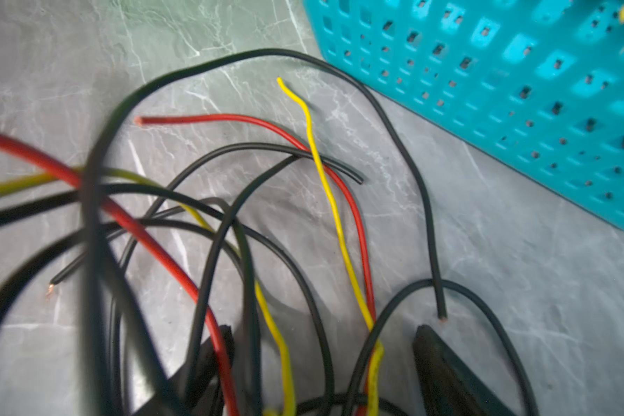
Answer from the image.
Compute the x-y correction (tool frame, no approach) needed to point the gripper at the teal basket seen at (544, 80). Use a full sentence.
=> To center the teal basket on the tool axis, the gripper moves 2.7 in to the right and 3.4 in up.
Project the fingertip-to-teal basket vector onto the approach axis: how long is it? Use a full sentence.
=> Along where the gripper points, the separation between its tips and the teal basket is 0.8 in.
